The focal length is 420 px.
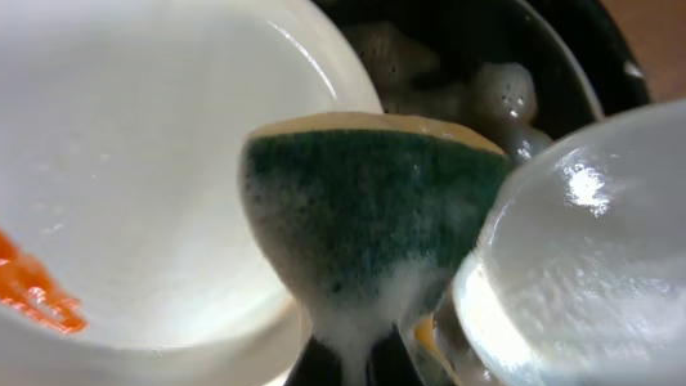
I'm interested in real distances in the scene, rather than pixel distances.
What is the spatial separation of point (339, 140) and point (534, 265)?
0.425 ft

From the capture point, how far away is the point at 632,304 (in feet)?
0.574

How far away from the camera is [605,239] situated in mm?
165

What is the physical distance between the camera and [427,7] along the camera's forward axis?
0.185 m

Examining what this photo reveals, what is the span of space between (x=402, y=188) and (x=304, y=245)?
0.021 meters

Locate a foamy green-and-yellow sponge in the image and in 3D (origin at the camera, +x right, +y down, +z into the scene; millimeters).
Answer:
(377,227), at (7, 6, 78)

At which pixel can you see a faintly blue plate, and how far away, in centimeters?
[642,257], 16.6 centimeters

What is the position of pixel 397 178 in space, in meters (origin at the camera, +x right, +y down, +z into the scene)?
(0.010, -0.003, 0.079)

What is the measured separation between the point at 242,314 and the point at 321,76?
113 mm

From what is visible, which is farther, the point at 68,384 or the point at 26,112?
the point at 68,384

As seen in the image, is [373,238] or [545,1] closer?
[373,238]

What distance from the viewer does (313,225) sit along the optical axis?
79 millimetres

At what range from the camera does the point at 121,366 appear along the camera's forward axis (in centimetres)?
17.7

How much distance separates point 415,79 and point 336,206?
0.133 meters

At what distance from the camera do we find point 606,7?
0.696 ft

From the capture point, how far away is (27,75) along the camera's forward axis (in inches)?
5.49

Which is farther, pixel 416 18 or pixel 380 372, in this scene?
pixel 416 18

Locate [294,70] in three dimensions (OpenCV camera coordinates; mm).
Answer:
(-19, -48, 164)

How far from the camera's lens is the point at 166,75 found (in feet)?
0.521
